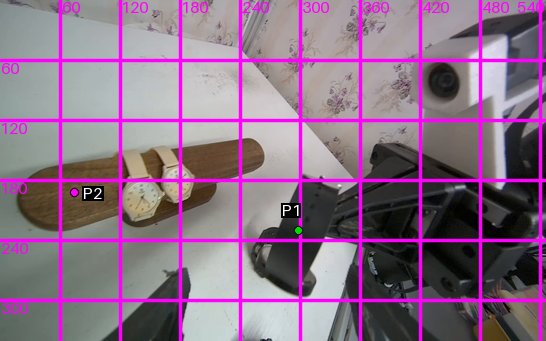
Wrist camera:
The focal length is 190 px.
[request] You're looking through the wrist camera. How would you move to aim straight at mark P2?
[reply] left by 16 cm and up by 0 cm
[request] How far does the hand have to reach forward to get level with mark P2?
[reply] 7 cm
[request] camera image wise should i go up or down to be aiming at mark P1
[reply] up
